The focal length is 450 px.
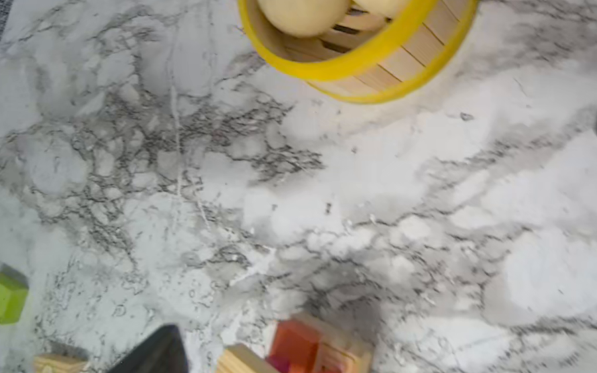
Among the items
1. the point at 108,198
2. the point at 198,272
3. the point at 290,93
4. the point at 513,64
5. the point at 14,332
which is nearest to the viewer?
the point at 513,64

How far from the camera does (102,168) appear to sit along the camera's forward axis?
50.1 centimetres

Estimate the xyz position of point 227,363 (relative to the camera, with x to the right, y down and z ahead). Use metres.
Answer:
(-0.032, 0.084, 0.272)

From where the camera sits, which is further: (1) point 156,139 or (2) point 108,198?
(2) point 108,198

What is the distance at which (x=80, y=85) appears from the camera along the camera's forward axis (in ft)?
1.804

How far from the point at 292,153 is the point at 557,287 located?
20.4 cm

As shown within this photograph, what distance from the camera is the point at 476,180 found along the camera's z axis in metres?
0.266

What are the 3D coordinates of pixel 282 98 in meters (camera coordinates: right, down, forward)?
(-0.011, -0.067, 0.371)

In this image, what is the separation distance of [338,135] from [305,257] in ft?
0.275

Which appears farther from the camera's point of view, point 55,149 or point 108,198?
point 55,149

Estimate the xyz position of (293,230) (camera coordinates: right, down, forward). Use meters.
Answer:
(0.000, 0.027, 0.349)

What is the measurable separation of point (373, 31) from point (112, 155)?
30.7 cm

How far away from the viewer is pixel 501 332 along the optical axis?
0.823ft

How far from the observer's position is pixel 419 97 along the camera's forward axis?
29.4 centimetres

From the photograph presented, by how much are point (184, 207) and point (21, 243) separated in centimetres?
23.4

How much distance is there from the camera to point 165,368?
103 mm

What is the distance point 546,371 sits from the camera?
0.770ft

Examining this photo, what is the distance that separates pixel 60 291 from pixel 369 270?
33.0 centimetres

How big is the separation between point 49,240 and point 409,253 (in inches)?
15.38

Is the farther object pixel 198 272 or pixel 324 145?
pixel 198 272

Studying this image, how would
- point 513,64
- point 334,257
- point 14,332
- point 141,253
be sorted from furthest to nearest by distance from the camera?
1. point 14,332
2. point 141,253
3. point 334,257
4. point 513,64

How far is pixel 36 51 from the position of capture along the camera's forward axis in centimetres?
62.0

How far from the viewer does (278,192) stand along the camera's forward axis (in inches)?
14.25
